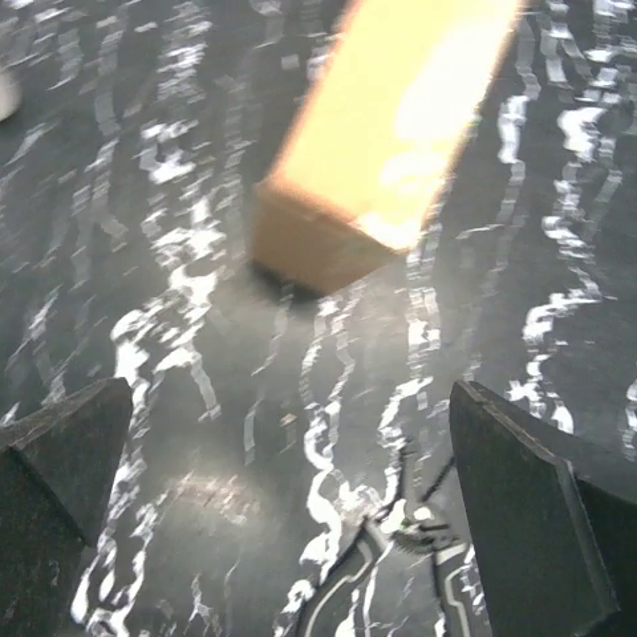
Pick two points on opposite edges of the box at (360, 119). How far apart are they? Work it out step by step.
Real size ≈ 6.2 cm
Edges: (308, 94), (453, 163)
Apparent size = √((453 − 308)² + (163 − 94)²) = 161 px
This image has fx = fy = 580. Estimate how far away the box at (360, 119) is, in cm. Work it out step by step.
Distance from the camera = focal length × real size ÷ apparent size = 580 × 6.2 ÷ 161 = 22.3 cm
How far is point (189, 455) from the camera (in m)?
0.387
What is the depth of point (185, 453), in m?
0.387
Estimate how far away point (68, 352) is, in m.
0.382
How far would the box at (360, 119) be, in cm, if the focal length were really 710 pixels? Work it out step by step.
Distance from the camera = focal length × real size ÷ apparent size = 710 × 6.2 ÷ 161 = 27.3 cm
